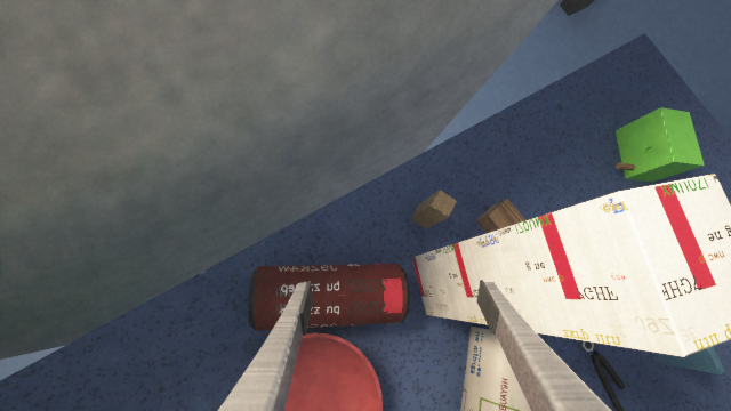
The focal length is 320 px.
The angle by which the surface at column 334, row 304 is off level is 16°.
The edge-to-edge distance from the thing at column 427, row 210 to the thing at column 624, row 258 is 0.027 m.
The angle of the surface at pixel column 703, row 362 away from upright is 0°.
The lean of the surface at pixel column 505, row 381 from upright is 58°.
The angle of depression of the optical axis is 71°.
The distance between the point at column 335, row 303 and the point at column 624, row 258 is 0.196 m.
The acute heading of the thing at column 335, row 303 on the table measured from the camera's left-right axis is 2°.
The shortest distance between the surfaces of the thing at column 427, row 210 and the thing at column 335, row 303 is 0.056 m.
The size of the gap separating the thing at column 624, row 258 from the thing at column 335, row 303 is 0.024 m.
